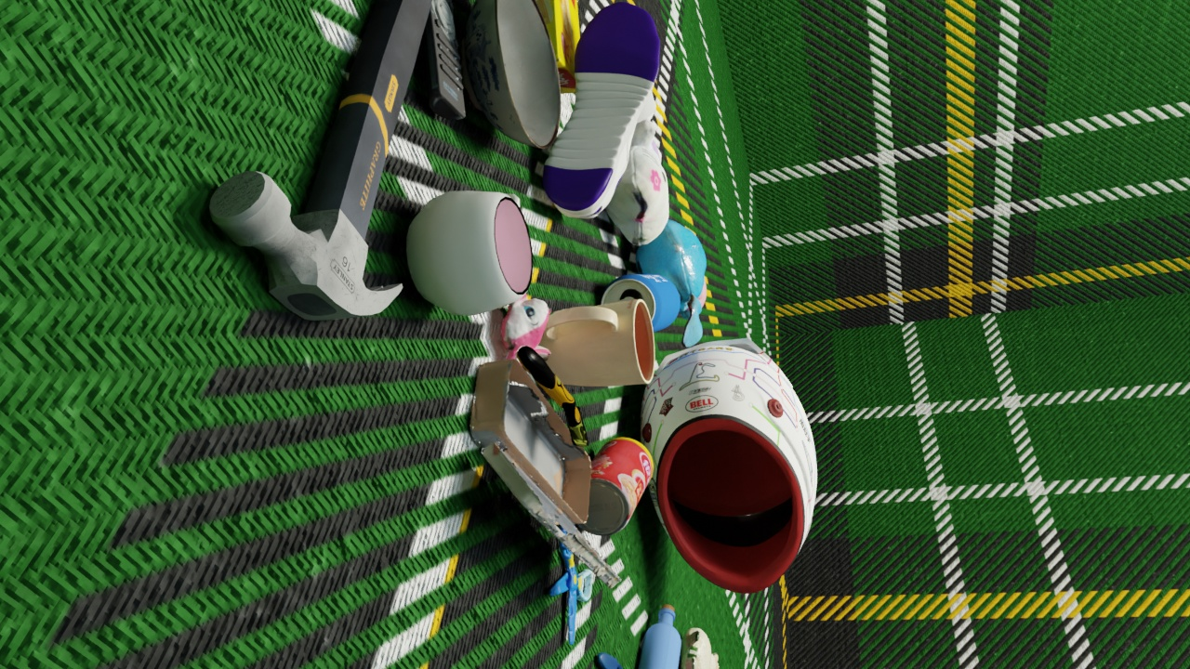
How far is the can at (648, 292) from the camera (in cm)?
111.0
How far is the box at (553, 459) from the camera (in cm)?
74.6
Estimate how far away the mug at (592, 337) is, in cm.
83.8
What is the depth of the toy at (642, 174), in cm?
114.9
